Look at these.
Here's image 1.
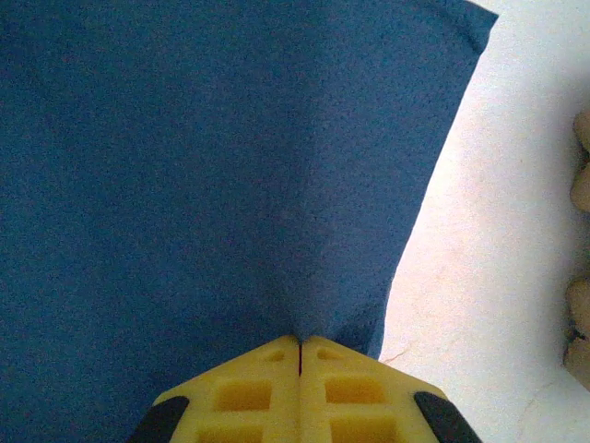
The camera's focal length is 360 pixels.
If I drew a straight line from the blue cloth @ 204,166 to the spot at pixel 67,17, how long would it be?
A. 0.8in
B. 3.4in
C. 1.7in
B. 3.4in
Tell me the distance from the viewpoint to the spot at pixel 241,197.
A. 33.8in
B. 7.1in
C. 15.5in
B. 7.1in
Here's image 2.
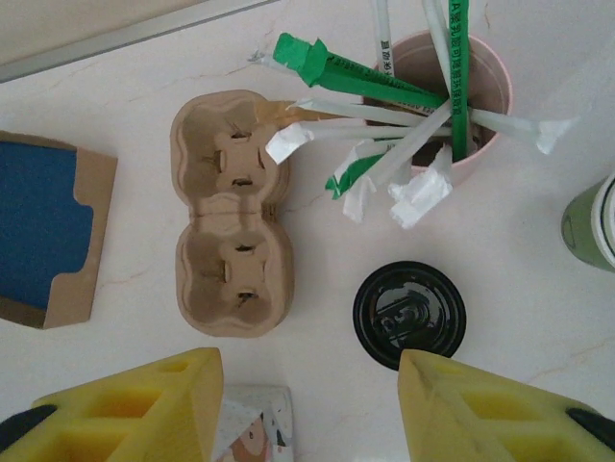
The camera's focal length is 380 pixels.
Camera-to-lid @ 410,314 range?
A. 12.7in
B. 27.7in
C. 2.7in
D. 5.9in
A. 12.7in
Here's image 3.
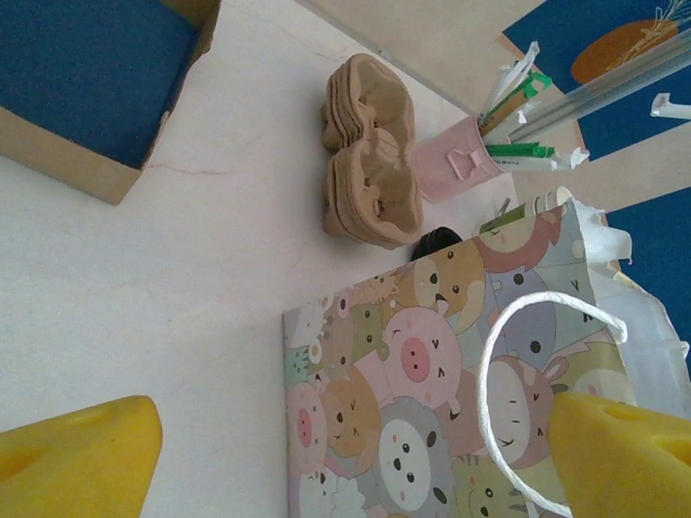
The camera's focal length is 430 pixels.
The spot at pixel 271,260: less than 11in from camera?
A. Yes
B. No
B. No
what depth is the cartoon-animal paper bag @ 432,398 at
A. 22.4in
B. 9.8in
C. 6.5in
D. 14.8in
B. 9.8in
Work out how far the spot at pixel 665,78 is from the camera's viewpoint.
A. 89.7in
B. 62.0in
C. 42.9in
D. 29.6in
D. 29.6in
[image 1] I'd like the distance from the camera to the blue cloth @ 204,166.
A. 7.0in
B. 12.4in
A. 7.0in
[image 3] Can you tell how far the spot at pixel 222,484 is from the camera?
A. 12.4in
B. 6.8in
A. 12.4in
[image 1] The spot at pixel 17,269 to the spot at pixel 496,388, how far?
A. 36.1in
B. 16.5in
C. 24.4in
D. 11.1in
D. 11.1in
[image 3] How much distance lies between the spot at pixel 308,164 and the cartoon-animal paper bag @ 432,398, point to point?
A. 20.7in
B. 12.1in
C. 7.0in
B. 12.1in
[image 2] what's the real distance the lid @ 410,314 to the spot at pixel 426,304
0.6in.
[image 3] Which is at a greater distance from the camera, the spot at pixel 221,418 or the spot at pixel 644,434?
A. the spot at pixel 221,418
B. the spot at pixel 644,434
A. the spot at pixel 221,418
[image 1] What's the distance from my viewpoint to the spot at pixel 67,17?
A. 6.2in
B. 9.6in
A. 6.2in
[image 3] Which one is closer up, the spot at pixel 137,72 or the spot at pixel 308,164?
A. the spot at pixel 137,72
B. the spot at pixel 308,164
A. the spot at pixel 137,72
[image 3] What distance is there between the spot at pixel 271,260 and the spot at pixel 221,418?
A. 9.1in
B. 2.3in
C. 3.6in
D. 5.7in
D. 5.7in
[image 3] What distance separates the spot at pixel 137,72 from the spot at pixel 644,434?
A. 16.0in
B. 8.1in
A. 16.0in
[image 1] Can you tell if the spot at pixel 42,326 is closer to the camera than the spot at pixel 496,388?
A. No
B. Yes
B. Yes
